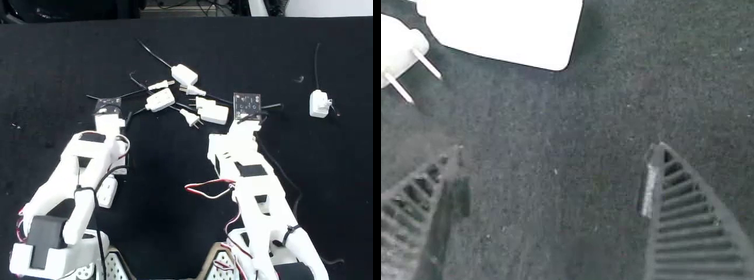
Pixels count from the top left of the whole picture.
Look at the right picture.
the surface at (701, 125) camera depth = 16.8 cm
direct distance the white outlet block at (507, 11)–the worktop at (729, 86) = 8.0 cm
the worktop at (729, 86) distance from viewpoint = 17.1 cm
